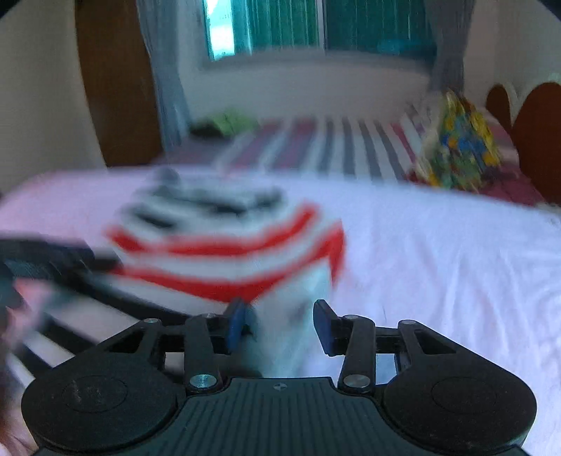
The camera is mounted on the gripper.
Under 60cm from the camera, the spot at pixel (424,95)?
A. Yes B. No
B

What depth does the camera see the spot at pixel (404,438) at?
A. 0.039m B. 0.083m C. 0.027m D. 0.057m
A

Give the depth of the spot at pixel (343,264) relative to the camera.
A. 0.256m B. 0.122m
A

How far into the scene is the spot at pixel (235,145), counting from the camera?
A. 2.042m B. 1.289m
B

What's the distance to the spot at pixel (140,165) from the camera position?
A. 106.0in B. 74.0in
B

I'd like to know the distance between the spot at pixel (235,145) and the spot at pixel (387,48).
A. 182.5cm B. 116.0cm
B

